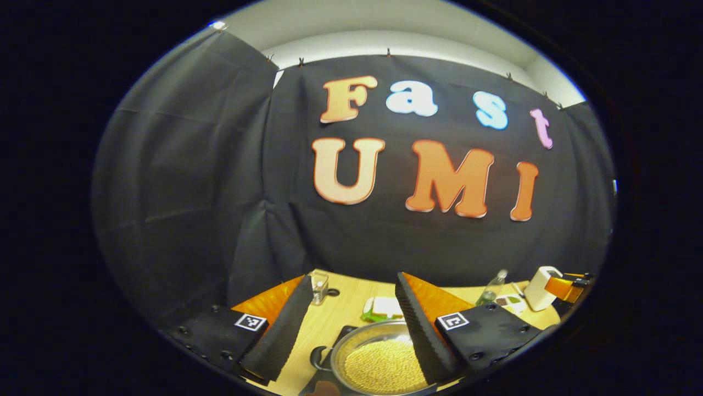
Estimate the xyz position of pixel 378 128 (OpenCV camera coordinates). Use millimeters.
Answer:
(115, -332, 678)

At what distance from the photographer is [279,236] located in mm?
790

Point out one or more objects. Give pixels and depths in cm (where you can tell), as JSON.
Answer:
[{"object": "dark cooktop", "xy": [345, 331], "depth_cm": 32.9}, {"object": "white toaster", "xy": [542, 287]}, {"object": "pot", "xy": [379, 360]}, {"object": "sectioned dish", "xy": [511, 301]}, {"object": "counter", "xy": [324, 324], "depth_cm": 38.1}, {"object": "bottle", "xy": [492, 287]}]

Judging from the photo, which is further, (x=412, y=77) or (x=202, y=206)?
(x=412, y=77)

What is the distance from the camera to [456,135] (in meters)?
0.57

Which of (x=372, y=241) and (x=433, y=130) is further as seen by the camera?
(x=372, y=241)

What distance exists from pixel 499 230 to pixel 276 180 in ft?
3.37

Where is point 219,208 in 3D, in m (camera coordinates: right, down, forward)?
(-0.498, 0.044, 0.531)

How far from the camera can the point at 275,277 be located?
0.75 meters

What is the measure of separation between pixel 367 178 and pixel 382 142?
0.600 feet

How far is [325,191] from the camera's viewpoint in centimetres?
78.2

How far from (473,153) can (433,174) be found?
7.97 inches

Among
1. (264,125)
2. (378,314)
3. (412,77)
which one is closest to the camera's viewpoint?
(378,314)

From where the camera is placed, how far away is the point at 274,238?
30.65 inches

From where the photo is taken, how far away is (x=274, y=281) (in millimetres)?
746

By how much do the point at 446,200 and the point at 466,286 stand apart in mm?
513

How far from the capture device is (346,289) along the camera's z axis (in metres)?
0.60

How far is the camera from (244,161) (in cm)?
64.5
